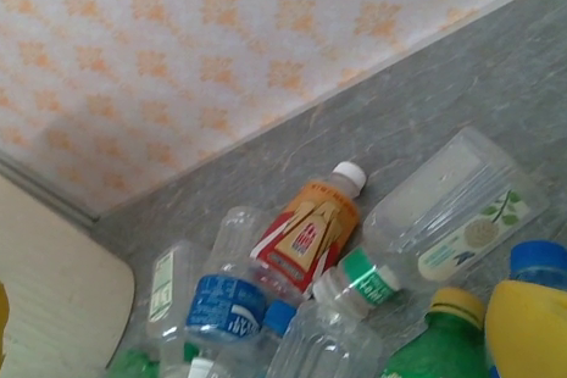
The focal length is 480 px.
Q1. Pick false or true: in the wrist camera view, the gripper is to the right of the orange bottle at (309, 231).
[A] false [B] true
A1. A

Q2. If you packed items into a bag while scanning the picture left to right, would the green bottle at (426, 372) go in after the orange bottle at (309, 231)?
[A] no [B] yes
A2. B

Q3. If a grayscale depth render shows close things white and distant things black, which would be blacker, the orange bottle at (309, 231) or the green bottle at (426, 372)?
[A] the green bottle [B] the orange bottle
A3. B

